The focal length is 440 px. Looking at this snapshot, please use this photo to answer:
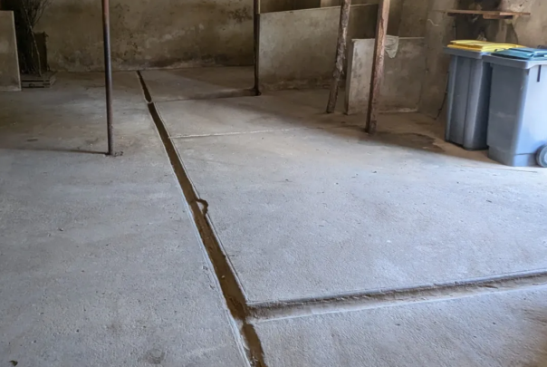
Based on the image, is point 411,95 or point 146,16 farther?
point 146,16

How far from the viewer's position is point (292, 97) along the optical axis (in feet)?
18.9

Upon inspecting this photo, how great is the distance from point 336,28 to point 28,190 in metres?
4.65

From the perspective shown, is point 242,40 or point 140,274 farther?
point 242,40

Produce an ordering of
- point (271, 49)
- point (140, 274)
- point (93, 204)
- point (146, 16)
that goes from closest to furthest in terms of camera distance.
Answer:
1. point (140, 274)
2. point (93, 204)
3. point (271, 49)
4. point (146, 16)

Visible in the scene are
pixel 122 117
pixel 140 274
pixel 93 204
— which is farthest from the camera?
pixel 122 117

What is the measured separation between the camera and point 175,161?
3.47m

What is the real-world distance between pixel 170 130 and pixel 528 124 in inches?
115

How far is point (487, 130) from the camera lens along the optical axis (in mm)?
3969

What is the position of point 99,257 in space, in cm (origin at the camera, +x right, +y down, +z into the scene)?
(-89, 37, 221)

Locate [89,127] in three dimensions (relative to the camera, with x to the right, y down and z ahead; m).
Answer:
(-1.85, -0.56, 4.16)

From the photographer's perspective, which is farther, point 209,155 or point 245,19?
point 245,19

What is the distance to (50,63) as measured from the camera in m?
7.02

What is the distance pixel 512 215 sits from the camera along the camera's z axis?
9.89 ft

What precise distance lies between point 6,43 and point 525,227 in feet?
19.5

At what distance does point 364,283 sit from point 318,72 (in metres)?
4.52

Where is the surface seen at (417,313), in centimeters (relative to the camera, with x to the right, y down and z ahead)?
(56, 52, 208)

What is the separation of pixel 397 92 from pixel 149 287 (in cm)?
394

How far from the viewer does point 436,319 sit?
206 centimetres

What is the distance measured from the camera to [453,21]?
459cm

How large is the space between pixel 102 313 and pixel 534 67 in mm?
3351

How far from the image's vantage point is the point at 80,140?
12.4 feet

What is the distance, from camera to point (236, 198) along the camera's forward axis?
2939 mm
